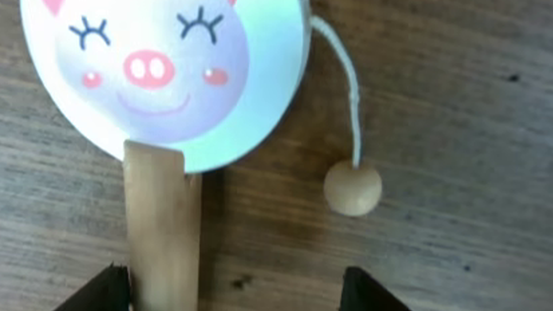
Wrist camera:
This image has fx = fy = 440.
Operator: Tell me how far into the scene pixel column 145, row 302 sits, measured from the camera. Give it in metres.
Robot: 0.092
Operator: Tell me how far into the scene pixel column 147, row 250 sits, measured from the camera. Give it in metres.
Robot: 0.085
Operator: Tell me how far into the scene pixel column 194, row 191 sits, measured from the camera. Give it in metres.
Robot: 0.084
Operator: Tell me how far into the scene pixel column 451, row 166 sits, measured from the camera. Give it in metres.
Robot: 0.102
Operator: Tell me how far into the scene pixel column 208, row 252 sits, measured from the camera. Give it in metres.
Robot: 0.106
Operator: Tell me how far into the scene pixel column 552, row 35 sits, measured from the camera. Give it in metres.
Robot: 0.091
